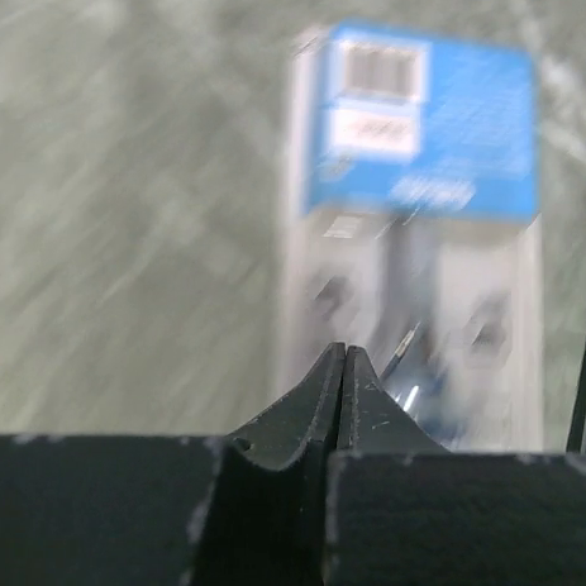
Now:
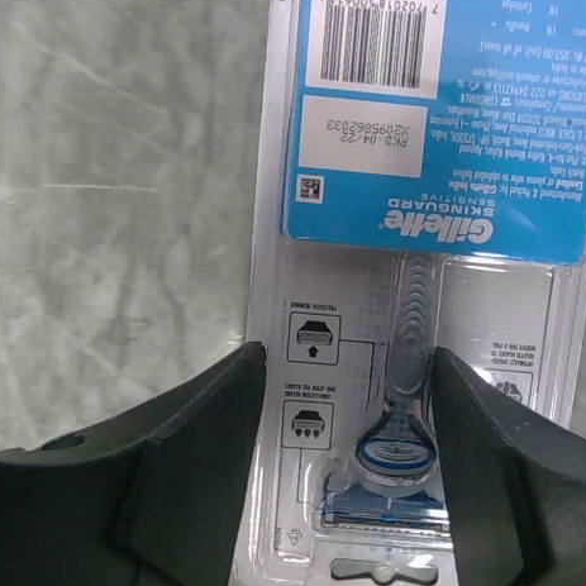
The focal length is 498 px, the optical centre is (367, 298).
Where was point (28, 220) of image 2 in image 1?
out of view
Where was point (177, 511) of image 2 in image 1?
on the gripper
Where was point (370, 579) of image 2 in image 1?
out of view
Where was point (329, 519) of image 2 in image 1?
out of view
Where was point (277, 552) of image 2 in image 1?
out of view
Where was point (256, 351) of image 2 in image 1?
on the gripper
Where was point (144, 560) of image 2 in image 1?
on the gripper
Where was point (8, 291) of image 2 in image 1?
out of view
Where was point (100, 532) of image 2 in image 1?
on the gripper
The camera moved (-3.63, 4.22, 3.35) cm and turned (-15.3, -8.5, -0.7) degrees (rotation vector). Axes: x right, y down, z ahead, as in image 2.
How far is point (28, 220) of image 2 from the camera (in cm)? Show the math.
In image 1: out of view, so can't triangulate
Depth by eye ≈ 14.8 cm
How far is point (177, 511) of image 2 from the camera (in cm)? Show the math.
In image 1: it moves with the camera, so can't triangulate
Depth by eye ≈ 8.2 cm
